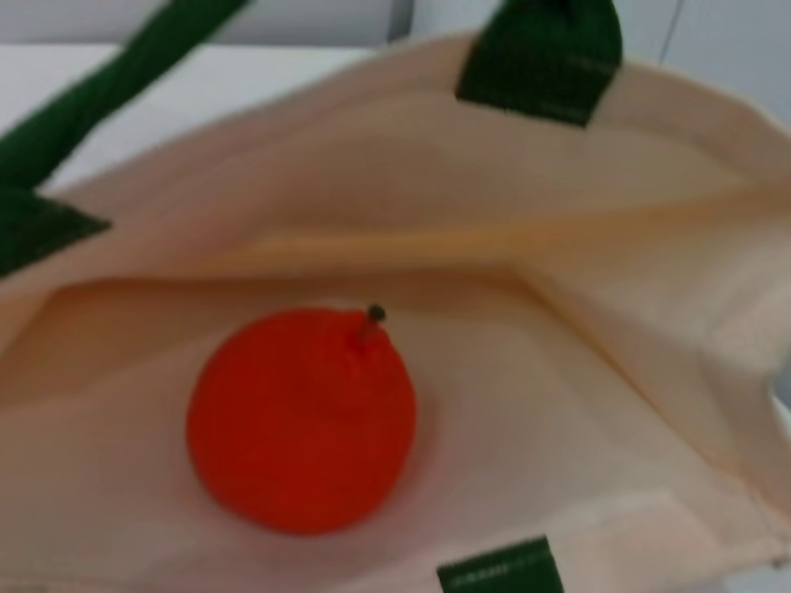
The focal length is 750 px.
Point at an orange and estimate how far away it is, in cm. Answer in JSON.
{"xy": [300, 420], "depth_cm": 25.9}
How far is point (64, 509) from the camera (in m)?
0.266
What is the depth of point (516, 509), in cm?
28.3
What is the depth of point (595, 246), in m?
0.312
